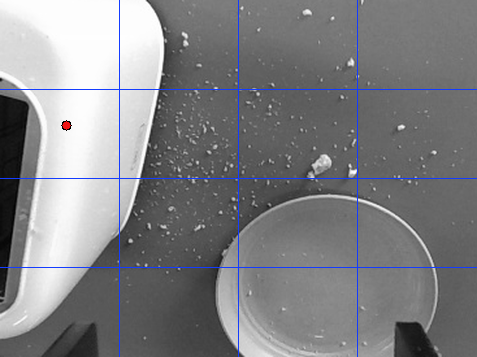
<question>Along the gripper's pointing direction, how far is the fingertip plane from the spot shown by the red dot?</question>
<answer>108 mm.</answer>
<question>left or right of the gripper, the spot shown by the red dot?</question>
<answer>Left.</answer>
